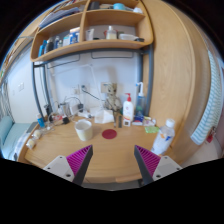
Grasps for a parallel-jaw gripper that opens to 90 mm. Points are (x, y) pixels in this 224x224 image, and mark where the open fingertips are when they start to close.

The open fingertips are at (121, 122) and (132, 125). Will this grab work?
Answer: Yes

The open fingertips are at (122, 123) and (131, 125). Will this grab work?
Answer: Yes

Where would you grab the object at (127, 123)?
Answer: [[120, 124], [133, 123]]

